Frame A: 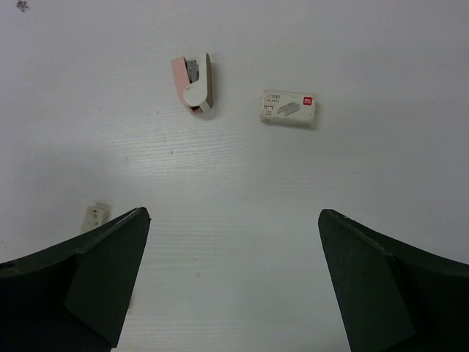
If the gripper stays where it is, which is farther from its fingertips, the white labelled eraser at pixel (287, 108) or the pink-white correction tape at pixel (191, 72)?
The pink-white correction tape

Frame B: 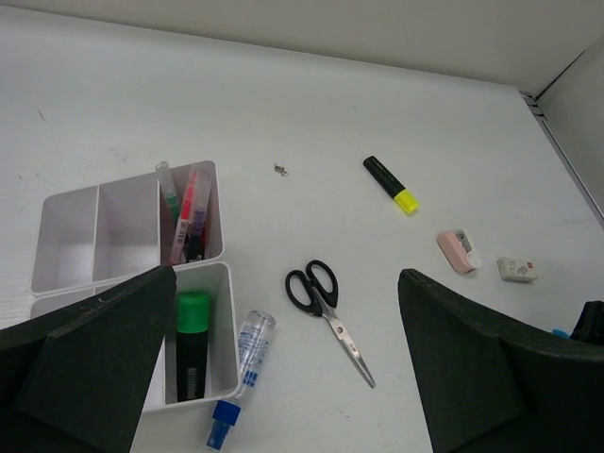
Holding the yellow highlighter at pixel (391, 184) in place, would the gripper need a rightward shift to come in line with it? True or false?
True

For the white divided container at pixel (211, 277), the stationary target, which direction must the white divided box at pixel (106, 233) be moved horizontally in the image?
Right

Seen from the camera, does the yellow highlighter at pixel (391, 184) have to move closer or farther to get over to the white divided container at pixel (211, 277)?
Closer

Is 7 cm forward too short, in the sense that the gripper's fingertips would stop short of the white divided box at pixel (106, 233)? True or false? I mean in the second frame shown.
True

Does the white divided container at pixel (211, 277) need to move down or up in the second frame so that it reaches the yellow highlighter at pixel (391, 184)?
Up

